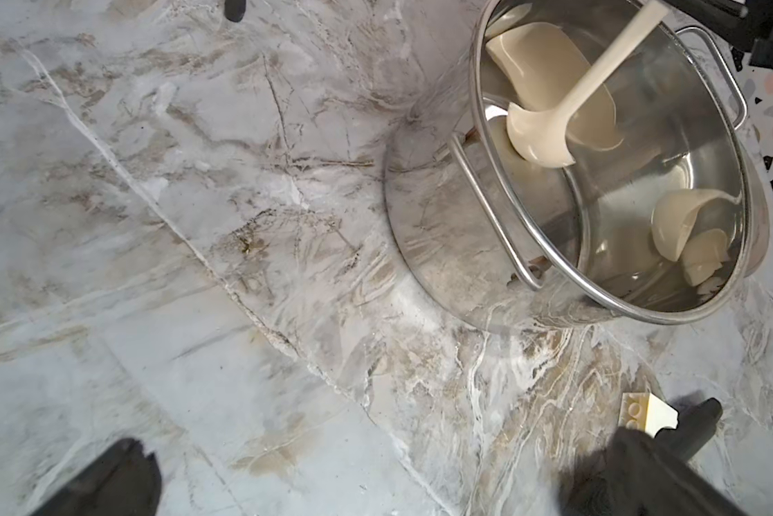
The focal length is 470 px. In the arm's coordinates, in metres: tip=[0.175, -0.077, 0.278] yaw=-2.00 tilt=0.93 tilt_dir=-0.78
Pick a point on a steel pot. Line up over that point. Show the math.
Steel pot: at (527, 248)
Going straight down, the gripper lands at: (223, 415)
Error right in the image ~ 0.153 m
Error up in the image ~ 0.090 m
Image right, in the arm's axes = (cos(yaw), sin(yaw)) = (cos(-2.00), sin(-2.00)) = (-0.416, -0.909)
Image up, in the arm's axes = (-sin(yaw), cos(yaw)) = (0.909, -0.416)
Move = error right * image right + error up * image up = 0.153 * (-0.416, -0.909) + 0.090 * (0.909, -0.416) = (0.018, -0.177) m
New position = tip + move = (0.175, -0.077) + (0.018, -0.177) = (0.193, -0.254) m
Distance to move = sqrt(0.018**2 + (-0.177)**2) = 0.178 m
Lined up before the move (within 0.02 m)? 0.178 >= 0.02, so no
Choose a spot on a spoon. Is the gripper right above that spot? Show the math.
Spoon: at (537, 129)
Going straight down, the gripper lands at: (223, 415)
Error right in the image ~ 0.264 m
Error up in the image ~ 0.238 m
Image right, in the arm's axes = (cos(yaw), sin(yaw)) = (cos(-2.00), sin(-2.00)) = (-0.416, -0.909)
Image up, in the arm's axes = (-sin(yaw), cos(yaw)) = (0.909, -0.416)
Move = error right * image right + error up * image up = 0.264 * (-0.416, -0.909) + 0.238 * (0.909, -0.416) = (0.107, -0.339) m
New position = tip + move = (0.175, -0.077) + (0.107, -0.339) = (0.282, -0.416) m
Distance to move = sqrt(0.107**2 + (-0.339)**2) = 0.355 m
Lined up (within 0.02 m)? 0.355 >= 0.02, so no
